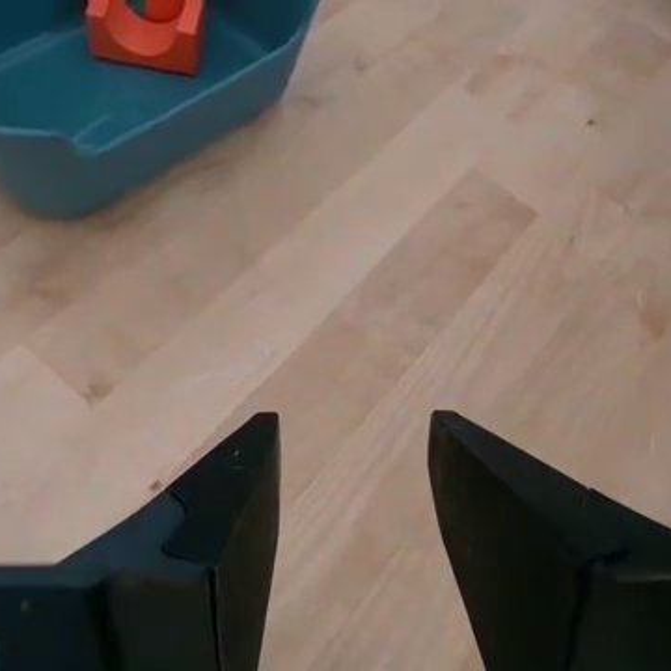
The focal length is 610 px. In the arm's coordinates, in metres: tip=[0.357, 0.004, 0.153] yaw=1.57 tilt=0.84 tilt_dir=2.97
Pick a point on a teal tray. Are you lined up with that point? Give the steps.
Teal tray: at (34, 140)
Where the gripper would land if lowered vertically: (250, 562)
Gap right in the picture ≈ -0.099 m
Gap up in the picture ≈ 0.146 m
Picture right, in the arm's axes = (cos(yaw), sin(yaw)) = (cos(1.57), sin(1.57)) = (0.001, 1.000)
Picture up, in the arm's axes = (-sin(yaw), cos(yaw)) = (-1.000, 0.001)
Move = gap right × picture right + gap up × picture up = -0.099 × (0.001, 1.000) + 0.146 × (-1.000, 0.001) = (-0.146, -0.099) m
Goal = tip + move = (0.357, 0.004) + (-0.146, -0.099) = (0.211, -0.095) m
Length of the move = √((-0.146)² + (-0.099)²) = 0.176 m
Lined up (within 0.02 m)? 0.176 ≥ 0.02, so no
